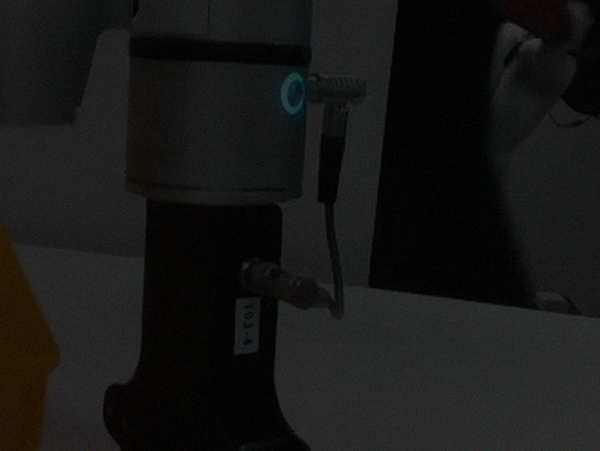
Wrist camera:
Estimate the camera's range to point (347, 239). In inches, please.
Roughly 32.8 inches.

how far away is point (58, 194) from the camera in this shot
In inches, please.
Roughly 33.0 inches.

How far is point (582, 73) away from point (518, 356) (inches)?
Roughly 53.3 inches.

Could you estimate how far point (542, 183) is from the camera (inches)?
Roughly 108.9 inches.

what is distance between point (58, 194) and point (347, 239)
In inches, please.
Roughly 8.7 inches.

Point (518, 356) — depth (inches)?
Roughly 27.3 inches.

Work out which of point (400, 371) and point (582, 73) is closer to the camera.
Point (400, 371).

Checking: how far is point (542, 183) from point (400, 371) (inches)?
Roughly 86.3 inches.

